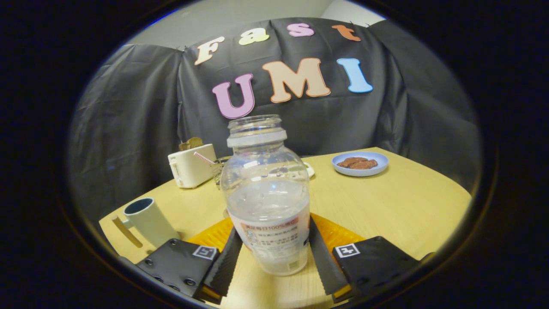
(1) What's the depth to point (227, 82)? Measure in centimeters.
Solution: 77.4
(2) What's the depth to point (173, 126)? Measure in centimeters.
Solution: 85.3
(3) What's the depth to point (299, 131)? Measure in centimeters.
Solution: 76.4
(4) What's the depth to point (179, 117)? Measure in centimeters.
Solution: 88.3
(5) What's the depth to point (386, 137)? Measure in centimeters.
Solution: 62.3
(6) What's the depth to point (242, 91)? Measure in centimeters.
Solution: 76.7
